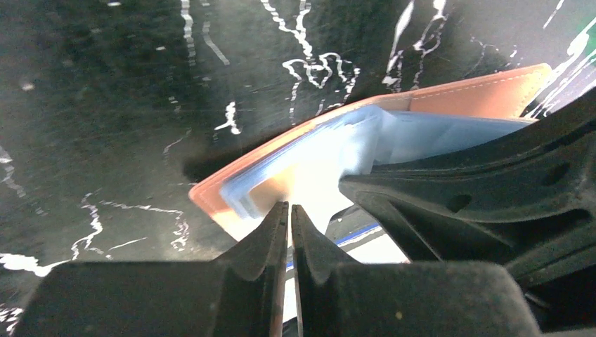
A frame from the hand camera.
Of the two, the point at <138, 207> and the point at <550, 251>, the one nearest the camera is the point at <550, 251>.
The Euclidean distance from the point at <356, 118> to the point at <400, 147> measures 2.9 centimeters.
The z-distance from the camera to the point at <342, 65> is 10.9 centimeters.
